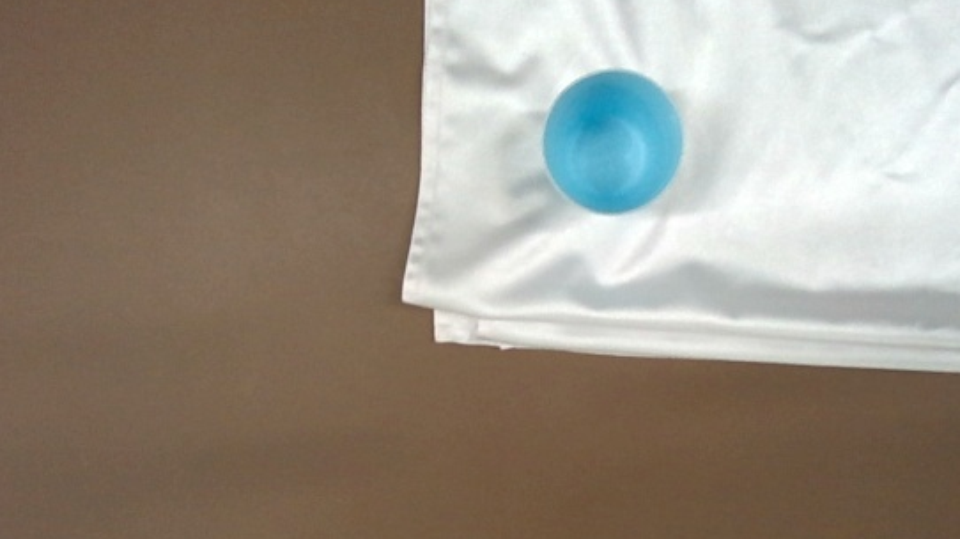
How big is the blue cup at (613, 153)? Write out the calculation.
True span ≈ 7.4 cm
Opposite edges: (613, 71), (613, 211)
Span in pixels = 211 - 71 = 140 px
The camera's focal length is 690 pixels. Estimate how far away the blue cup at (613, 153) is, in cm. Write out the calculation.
Distance from the camera = focal length · true span / span in pixels = 690 · 7.4 / 140 = 36.5 cm
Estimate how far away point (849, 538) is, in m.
0.494
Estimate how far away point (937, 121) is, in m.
0.437
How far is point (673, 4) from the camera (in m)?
0.428
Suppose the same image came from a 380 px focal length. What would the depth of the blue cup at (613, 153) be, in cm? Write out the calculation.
Distance from the camera = focal length · true span / span in pixels = 380 · 7.4 / 140 = 20.1 cm
